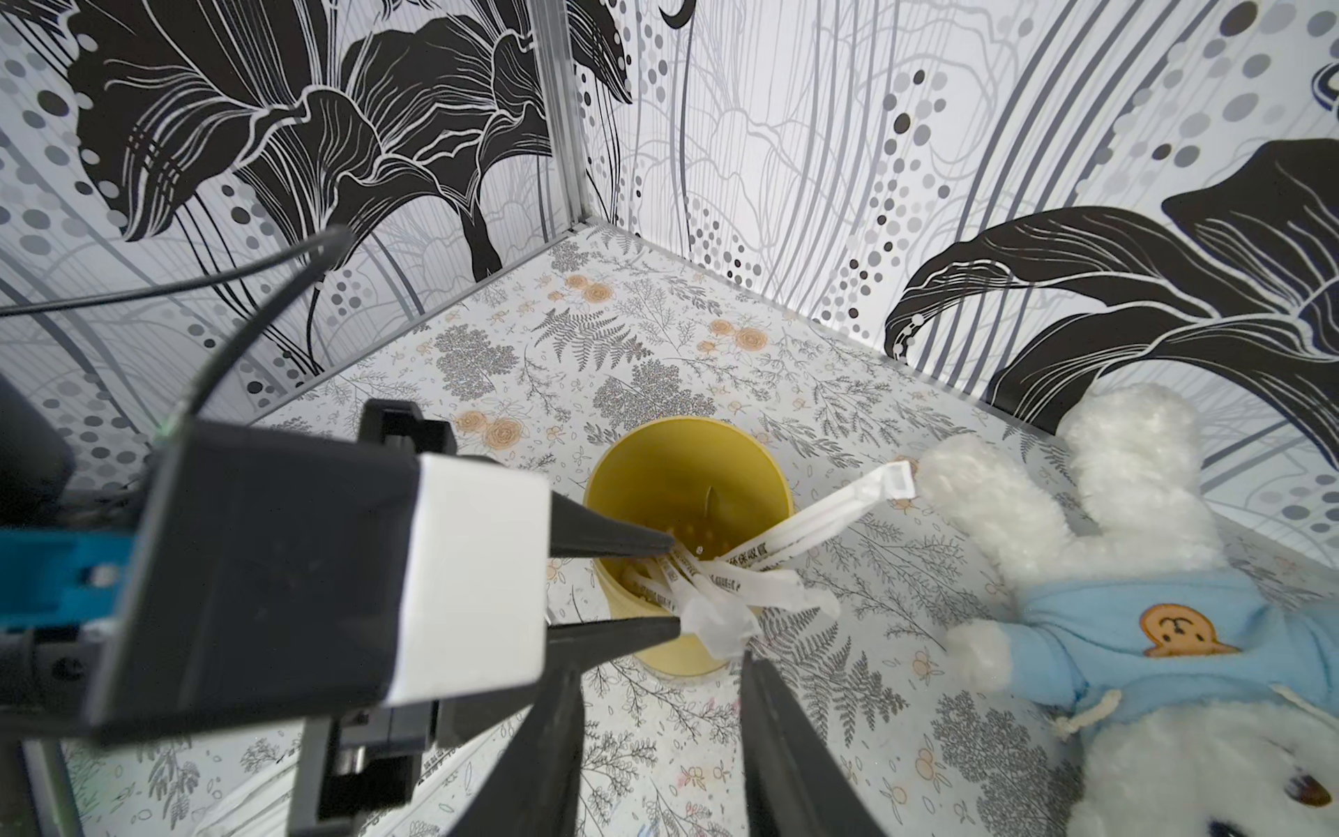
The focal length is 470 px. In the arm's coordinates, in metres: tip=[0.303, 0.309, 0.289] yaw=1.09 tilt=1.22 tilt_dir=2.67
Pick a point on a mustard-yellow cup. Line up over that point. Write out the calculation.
Mustard-yellow cup: at (681, 464)
Spot straight below the gripper: (673, 827)
Error right in the picture ~ 0.007 m
Error up in the picture ~ 0.170 m
Picture right, in the arm's axes = (cos(yaw), sin(yaw)) = (cos(1.09), sin(1.09)) = (0.462, 0.887)
Picture up, in the arm's axes = (-sin(yaw), cos(yaw)) = (-0.887, 0.462)
Move = error right * picture right + error up * picture up = 0.007 * (0.462, 0.887) + 0.170 * (-0.887, 0.462) = (-0.148, 0.085) m
New position = tip + move = (0.303, 0.309) + (-0.148, 0.085) = (0.155, 0.394) m
Length of the move = sqrt((-0.148)**2 + 0.085**2) = 0.171 m
Already lined up (within 0.02 m)? 0.171 >= 0.02, so no
